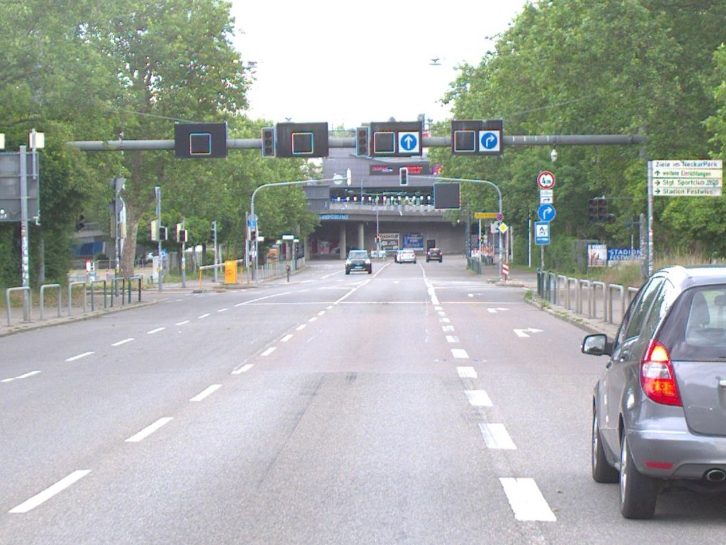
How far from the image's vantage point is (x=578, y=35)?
7444 centimetres

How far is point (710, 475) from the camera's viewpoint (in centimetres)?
1316

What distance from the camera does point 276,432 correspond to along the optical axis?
846 inches

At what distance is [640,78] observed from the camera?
72.4m

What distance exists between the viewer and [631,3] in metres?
72.0

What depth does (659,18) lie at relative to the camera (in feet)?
235

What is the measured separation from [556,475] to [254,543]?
4.67 m

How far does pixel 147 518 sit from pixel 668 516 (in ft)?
10.7

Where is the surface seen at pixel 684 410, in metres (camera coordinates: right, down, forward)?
(1.83, 0.78, 13.27)

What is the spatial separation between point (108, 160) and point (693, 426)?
216 feet

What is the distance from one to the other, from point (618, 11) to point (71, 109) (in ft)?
56.3

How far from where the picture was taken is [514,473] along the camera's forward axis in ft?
57.5

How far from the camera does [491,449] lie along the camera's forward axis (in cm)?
1982

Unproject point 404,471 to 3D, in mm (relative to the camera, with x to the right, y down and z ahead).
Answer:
(315, 1505, 17676)

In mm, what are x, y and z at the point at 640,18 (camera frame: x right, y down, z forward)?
(8487, -7725, 71519)

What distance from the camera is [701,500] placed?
13.6 metres
